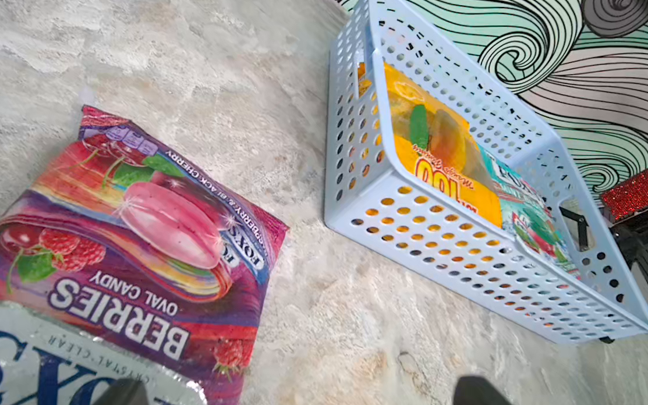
does point (x=237, y=88) exceed 60 centimeters in distance from the camera
Write 1 for yes and 0 for no.
0
Find a light blue basket. Give the pixel, then the depth in centimeters. It may not be in the frame, in which case answer "absent".
(x=444, y=235), 29.5 centimeters
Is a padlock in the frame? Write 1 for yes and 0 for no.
0
